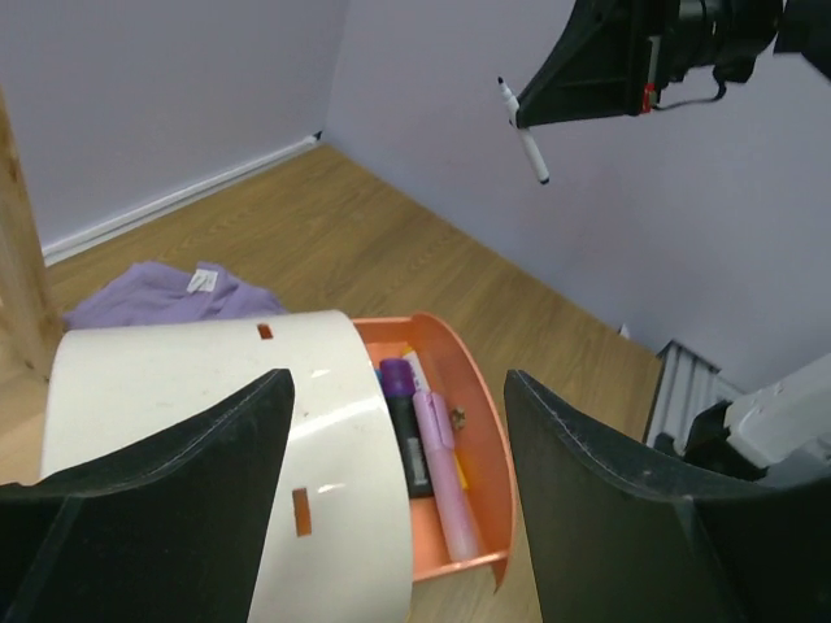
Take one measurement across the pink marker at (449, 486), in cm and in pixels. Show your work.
Physical span ≈ 11.1 cm
Endpoints: (427, 392), (466, 558)
Span in the image = √((466 - 427)² + (558 - 392)²) = 171 px
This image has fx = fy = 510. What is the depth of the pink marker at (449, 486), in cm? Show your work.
Distance from the camera = focal length × physical span / span in the image = 510 × 11.1 / 171 = 33.1 cm
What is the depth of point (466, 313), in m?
0.751
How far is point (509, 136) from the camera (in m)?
0.810
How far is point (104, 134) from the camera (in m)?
0.582
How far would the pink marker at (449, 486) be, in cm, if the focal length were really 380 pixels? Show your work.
Distance from the camera = focal length × physical span / span in the image = 380 × 11.1 / 171 = 24.7 cm
